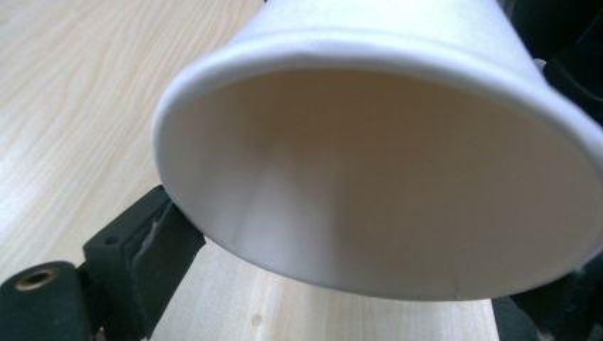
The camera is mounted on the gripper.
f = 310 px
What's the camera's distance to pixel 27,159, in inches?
The distance between the lens and pixel 27,159 is 9.4 inches.
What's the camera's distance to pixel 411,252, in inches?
The distance between the lens and pixel 411,252 is 3.5 inches.
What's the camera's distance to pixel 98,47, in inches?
The distance between the lens and pixel 98,47 is 12.8 inches.
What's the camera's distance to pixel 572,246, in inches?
The distance between the lens and pixel 572,246 is 2.2 inches.
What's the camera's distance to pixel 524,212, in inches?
The distance between the lens and pixel 524,212 is 2.5 inches.
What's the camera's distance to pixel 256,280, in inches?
The distance between the lens and pixel 256,280 is 7.9 inches.
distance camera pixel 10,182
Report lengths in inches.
The camera's distance to pixel 10,182 comes out to 8.9 inches.
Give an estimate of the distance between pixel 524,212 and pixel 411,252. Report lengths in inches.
The 3D distance between pixel 524,212 and pixel 411,252 comes to 1.3 inches.
